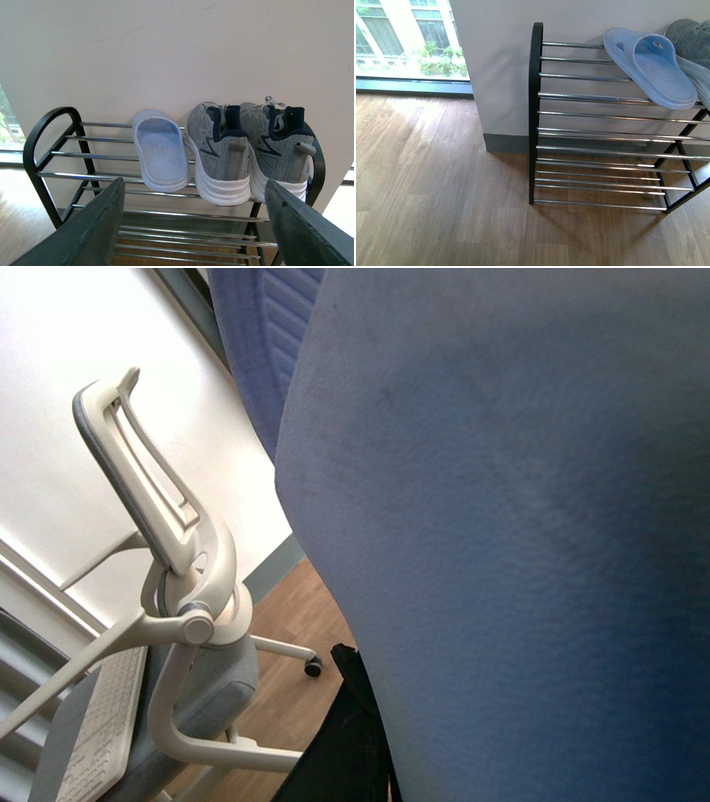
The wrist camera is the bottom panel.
Check whether the distance from the camera to the spot at pixel 178,730 exceeds 40 cm.
Answer:
Yes.
How far off is the spot at pixel 608,330 from whoever took this picture? Report lengths in centimetres.
Answer:
The spot at pixel 608,330 lies at roughly 6.2 cm from the camera.
In this picture, how far from the camera is the spot at pixel 491,536? Report lengths in centimetres.
Answer:
From where the picture was taken, the spot at pixel 491,536 is about 6.6 cm away.
